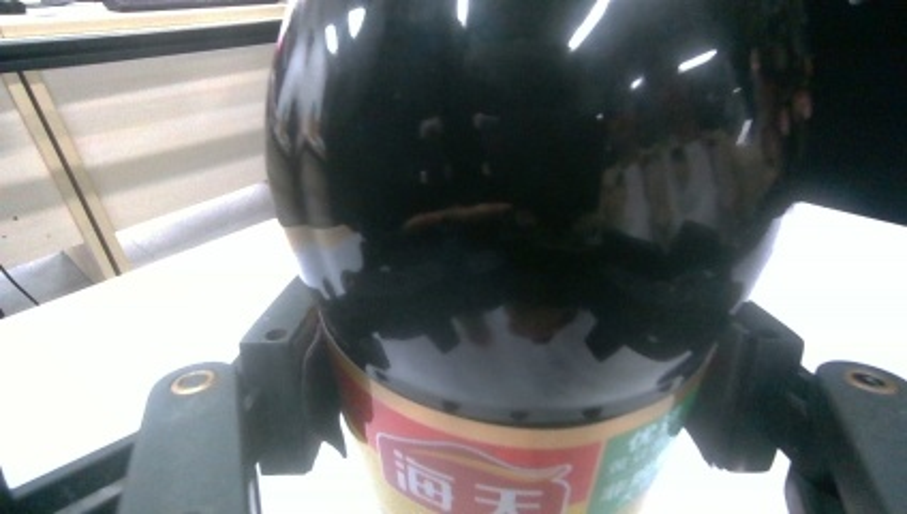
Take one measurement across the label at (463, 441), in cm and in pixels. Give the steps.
Real span ≈ 4.9 cm
Edges: (355, 431), (657, 461)
Span in the image = √((657 - 355)² + (461 - 431)²) = 303 px
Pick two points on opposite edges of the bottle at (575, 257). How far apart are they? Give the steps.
Real span ≈ 6.1 cm
Edges: (298, 257), (764, 257)
Span in the image = 764 - 298 = 466 px
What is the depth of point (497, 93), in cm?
4.5
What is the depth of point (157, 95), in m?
1.177
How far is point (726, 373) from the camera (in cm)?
7.6
